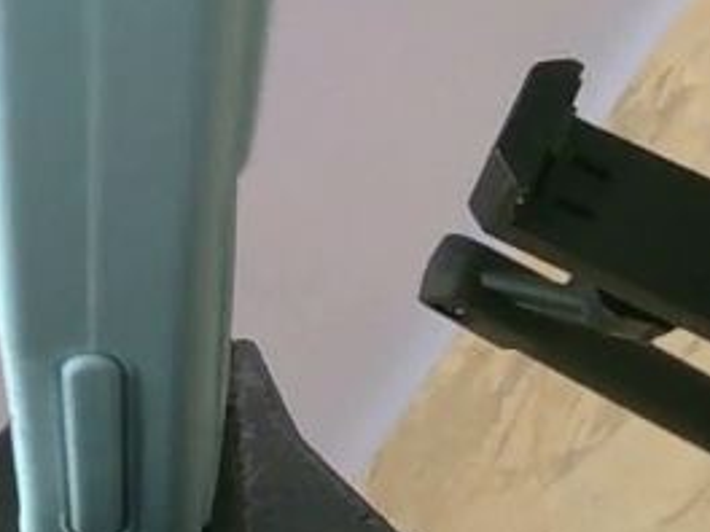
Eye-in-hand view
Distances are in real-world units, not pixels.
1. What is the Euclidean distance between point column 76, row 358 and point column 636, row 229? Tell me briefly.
It's about 16.0 cm.
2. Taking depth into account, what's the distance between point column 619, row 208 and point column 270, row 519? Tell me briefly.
It comes to 13.8 cm.
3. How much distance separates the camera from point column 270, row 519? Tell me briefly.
About 9.0 cm from the camera.
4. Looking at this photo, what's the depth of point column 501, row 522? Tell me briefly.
It's about 50.7 cm away.
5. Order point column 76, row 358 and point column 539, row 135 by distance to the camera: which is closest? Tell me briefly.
point column 76, row 358
